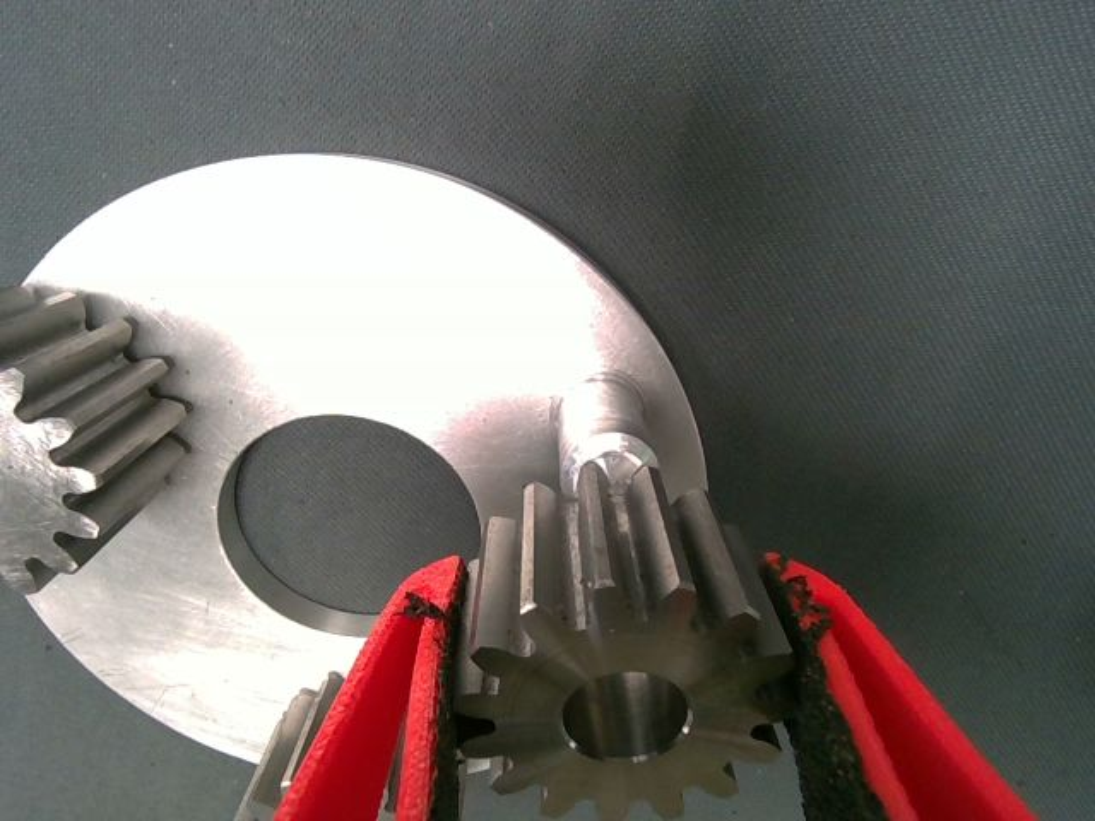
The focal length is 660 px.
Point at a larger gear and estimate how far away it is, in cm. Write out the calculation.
Pixel: (625, 642)
Endpoints: (468, 627), (791, 662)
Span in the image = √((791 − 468)² + (662 − 627)²) = 325 px
True span ≈ 3.7 cm
Depth = focal length × true span ÷ span in the image = 660 × 3.7 ÷ 325 = 7.5 cm
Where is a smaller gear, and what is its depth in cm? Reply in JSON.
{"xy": [89, 448], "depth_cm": 9.6}
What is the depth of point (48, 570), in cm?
10.1
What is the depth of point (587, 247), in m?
0.116
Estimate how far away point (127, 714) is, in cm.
15.8
